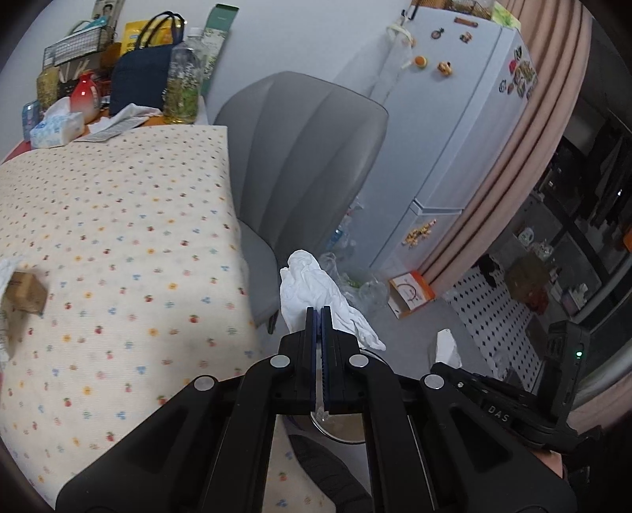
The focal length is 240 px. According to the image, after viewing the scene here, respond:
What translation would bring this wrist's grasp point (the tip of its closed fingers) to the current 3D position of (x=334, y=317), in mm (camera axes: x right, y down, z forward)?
(11, 4, 9)

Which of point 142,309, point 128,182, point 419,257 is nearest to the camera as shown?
point 142,309

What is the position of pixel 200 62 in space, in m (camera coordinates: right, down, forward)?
(-0.243, -0.399, 0.348)

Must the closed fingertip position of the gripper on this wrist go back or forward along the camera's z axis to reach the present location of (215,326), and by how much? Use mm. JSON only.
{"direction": "forward", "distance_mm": 47}

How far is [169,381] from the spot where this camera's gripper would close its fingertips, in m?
0.120

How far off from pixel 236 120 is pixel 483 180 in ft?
3.724

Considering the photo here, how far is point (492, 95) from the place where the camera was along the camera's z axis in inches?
20.73

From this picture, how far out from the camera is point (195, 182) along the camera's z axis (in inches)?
11.65

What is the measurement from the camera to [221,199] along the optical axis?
0.968 feet

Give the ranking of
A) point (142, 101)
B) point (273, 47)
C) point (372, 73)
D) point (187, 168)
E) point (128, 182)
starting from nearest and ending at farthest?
1. point (128, 182)
2. point (187, 168)
3. point (142, 101)
4. point (273, 47)
5. point (372, 73)

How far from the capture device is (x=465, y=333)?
1290 millimetres

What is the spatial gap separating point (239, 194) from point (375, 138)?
0.423 meters

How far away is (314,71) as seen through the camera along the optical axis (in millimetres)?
807

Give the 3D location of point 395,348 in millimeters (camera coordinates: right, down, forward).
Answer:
(391, 467, 1081)

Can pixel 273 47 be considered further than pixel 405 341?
No

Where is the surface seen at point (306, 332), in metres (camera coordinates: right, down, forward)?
(-0.004, 0.035, 0.101)

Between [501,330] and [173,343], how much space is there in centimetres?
208.2

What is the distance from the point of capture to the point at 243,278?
23.4cm

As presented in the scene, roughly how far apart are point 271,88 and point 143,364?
2.213 ft

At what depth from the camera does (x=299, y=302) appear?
13.7 centimetres

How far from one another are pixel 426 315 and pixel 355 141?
1187 mm

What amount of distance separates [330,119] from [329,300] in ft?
1.621

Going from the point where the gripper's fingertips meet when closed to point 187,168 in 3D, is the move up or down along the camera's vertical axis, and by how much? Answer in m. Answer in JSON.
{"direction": "up", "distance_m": 0.162}

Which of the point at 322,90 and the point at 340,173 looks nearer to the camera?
the point at 340,173

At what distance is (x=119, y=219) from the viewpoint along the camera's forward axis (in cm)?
20.9

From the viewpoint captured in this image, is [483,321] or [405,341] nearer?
[405,341]

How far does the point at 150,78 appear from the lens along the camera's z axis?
0.354 meters
